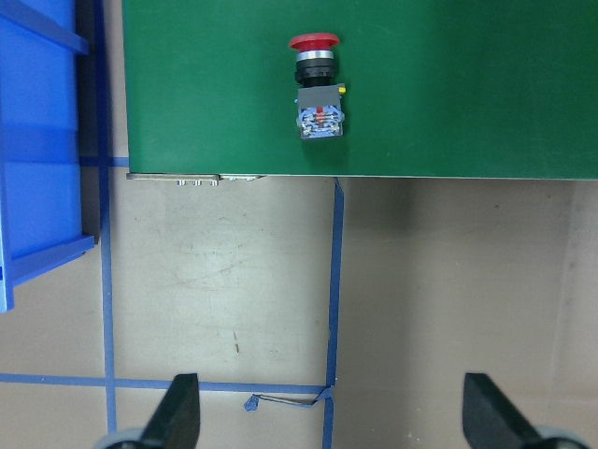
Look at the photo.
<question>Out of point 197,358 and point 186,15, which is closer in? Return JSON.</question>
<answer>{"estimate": "point 186,15"}</answer>
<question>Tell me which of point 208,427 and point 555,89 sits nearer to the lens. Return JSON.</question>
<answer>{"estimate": "point 555,89"}</answer>
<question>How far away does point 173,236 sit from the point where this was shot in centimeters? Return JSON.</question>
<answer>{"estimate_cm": 45.0}</answer>
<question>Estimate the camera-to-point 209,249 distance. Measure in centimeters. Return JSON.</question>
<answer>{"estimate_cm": 45.1}</answer>
